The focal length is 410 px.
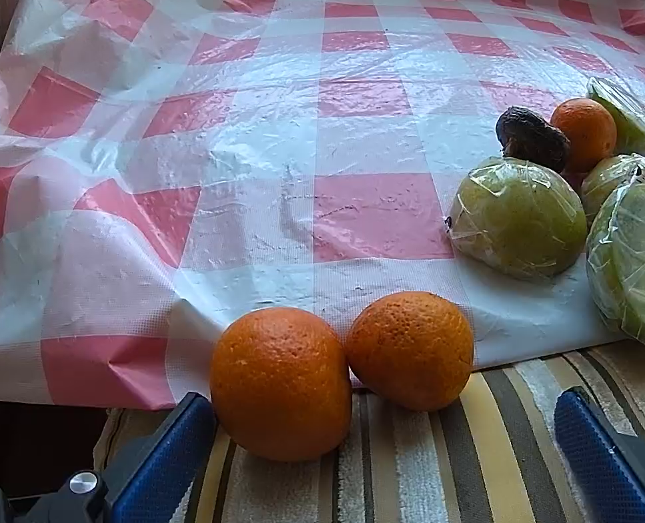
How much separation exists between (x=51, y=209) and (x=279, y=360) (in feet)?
0.428

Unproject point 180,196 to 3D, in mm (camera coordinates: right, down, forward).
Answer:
(-72, -32, 196)

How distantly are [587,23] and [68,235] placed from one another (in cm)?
64.1

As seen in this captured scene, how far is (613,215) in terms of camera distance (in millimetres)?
114

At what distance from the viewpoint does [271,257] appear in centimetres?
16.6

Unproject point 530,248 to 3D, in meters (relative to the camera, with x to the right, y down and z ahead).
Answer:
(0.078, -0.005, 0.141)

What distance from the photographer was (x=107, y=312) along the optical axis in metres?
0.123

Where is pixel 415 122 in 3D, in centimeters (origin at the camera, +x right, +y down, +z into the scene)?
(5.2, -8.1, 22.5)

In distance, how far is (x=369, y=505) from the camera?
0.095m

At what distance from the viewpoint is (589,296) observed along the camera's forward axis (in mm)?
139

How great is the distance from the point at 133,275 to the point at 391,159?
0.442 ft

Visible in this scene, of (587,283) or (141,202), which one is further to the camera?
(141,202)

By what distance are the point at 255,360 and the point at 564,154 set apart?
16.1 centimetres

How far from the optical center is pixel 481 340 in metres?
0.133

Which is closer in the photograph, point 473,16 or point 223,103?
point 223,103

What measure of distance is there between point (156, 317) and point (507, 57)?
334 millimetres

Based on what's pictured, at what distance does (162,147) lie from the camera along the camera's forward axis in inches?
8.99

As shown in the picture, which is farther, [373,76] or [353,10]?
[353,10]

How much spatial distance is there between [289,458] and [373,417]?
0.030 m

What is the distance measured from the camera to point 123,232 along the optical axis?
148 mm

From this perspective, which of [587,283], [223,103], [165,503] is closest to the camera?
[165,503]

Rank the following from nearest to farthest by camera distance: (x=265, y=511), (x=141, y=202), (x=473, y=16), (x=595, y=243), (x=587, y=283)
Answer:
(x=265, y=511), (x=595, y=243), (x=587, y=283), (x=141, y=202), (x=473, y=16)

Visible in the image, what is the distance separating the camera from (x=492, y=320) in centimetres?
13.7
